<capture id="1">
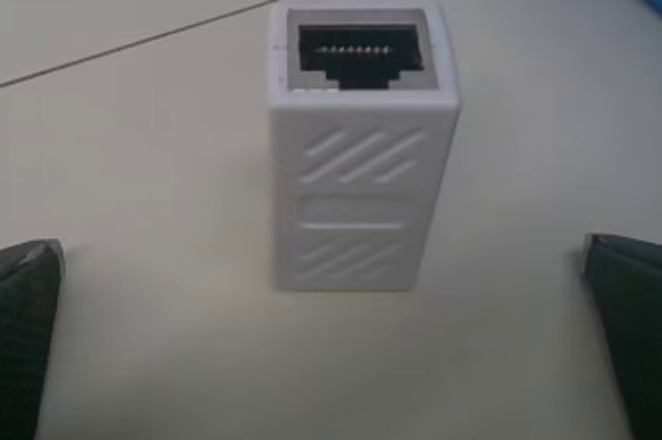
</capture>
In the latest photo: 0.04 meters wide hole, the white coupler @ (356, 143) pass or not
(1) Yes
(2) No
1
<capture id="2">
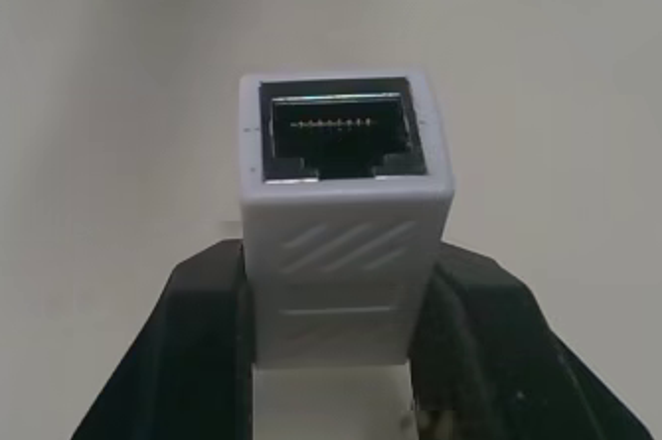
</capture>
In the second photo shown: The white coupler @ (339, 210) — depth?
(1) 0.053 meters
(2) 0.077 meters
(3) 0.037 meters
2
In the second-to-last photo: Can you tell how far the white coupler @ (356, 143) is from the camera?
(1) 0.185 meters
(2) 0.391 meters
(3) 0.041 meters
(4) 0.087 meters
4
